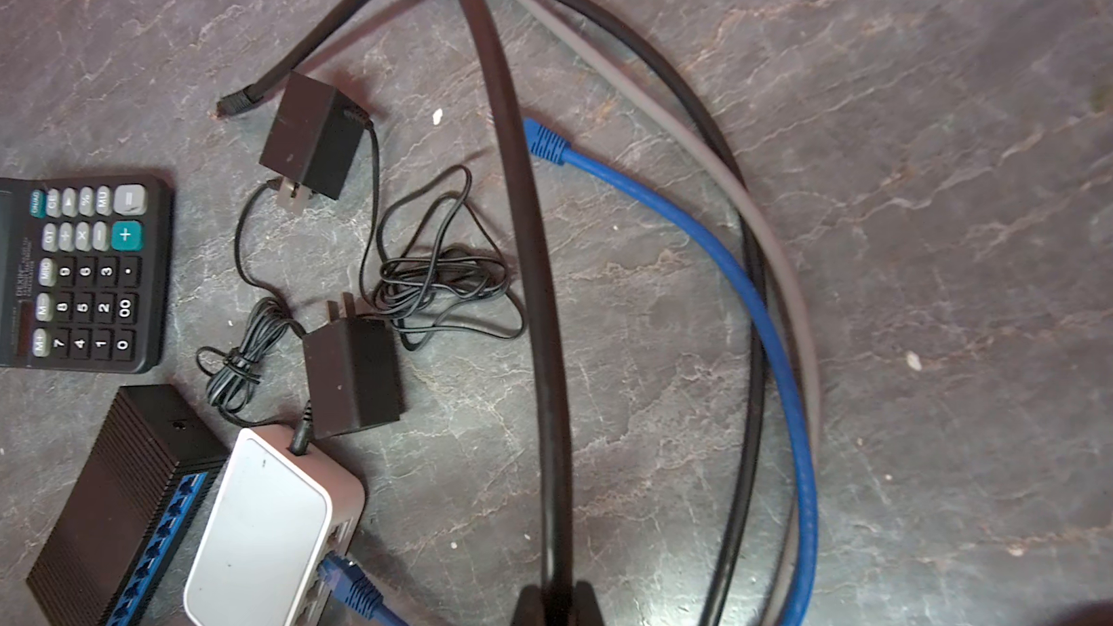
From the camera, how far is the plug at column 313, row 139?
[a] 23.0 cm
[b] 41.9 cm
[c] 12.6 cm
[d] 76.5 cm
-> [a]
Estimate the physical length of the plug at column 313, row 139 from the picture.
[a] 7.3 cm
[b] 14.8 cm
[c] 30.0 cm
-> [a]
